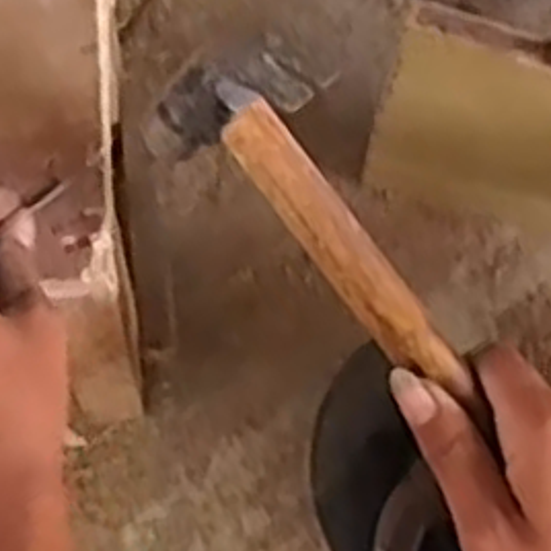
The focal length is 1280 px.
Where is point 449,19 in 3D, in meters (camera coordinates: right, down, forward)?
(0.087, -0.129, 0.631)

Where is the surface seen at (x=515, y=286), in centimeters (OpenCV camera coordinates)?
(14.1, 0.7, 75.3)

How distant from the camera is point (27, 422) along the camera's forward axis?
1.457ft

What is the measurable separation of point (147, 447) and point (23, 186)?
0.224 m

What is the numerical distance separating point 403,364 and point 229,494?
26.2 cm

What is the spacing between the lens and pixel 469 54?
0.634 meters

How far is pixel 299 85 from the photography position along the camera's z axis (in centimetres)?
42.3

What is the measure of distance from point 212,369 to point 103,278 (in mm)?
212

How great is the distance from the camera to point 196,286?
0.733 m

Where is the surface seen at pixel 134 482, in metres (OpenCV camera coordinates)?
(-0.075, 0.110, 0.710)

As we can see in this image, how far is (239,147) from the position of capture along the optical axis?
1.507 ft

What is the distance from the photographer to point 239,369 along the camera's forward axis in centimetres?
73.2

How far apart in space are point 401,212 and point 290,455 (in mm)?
160

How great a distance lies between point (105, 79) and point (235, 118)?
0.389ft

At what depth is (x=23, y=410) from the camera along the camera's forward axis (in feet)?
1.459

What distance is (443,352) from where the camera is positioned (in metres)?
0.466

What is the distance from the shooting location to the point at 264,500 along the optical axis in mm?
704
